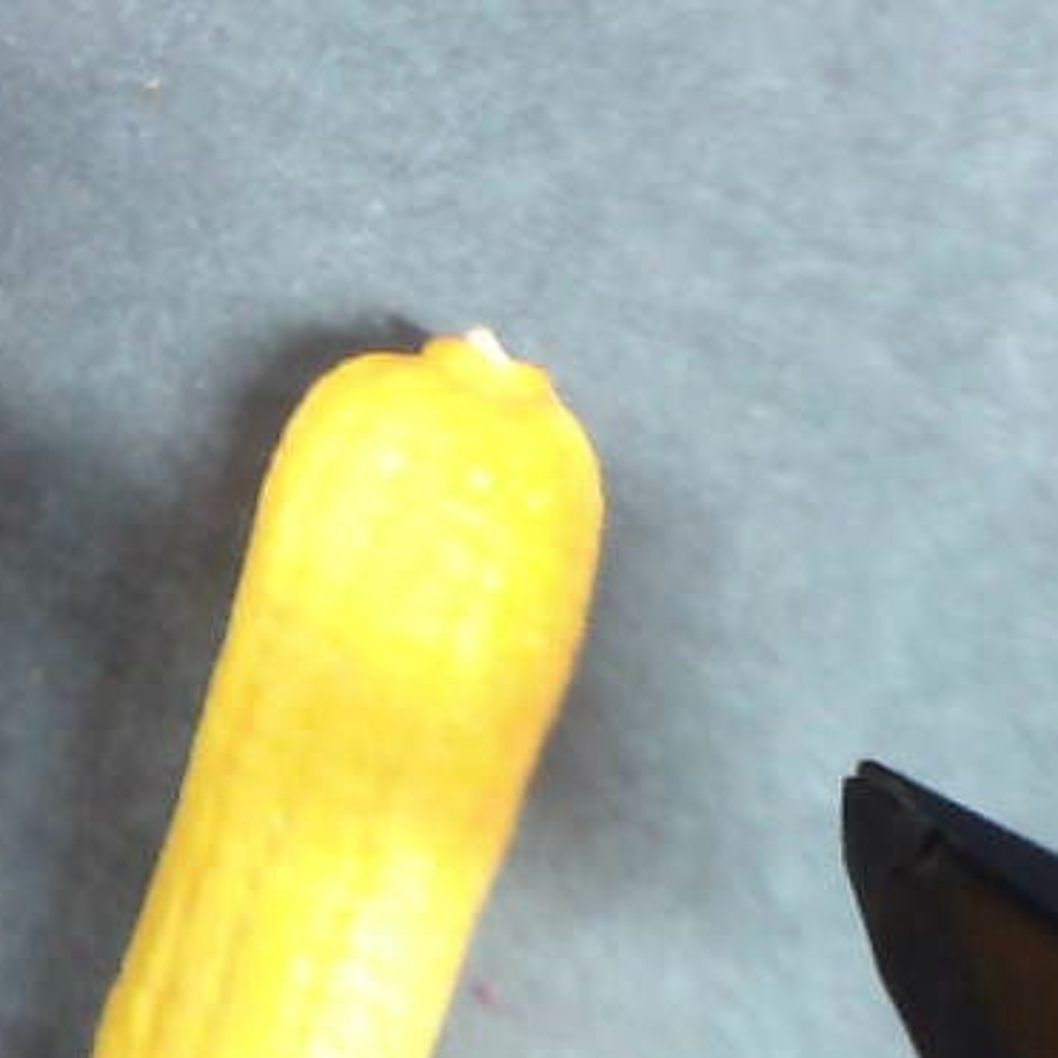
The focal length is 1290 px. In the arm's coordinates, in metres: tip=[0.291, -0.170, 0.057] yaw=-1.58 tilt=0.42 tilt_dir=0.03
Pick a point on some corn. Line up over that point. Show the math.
Corn: at (349, 808)
Spot straight below the gripper: (413, 800)
Offset right in the picture ≈ -0.007 m
Offset up in the picture ≈ -0.001 m
Picture right, in the arm's axes = (cos(yaw), sin(yaw)) = (cos(-1.58), sin(-1.58)) = (-0.009, -1.000)
Picture up, in the arm's axes = (-sin(yaw), cos(yaw)) = (1.000, -0.009)
Move = offset right · picture right + offset up · picture up = -0.007 · (-0.009, -1.000) + (-0.001) · (1.000, -0.009) = (-0.001, 0.007) m
Goal = tip + move = (0.291, -0.170) + (-0.001, 0.007) = (0.290, -0.163) m
Length of the move = √((-0.001)² + 0.007²) = 0.007 m
Lined up before moving (within 0.02 m)? 0.007 < 0.02, so yes
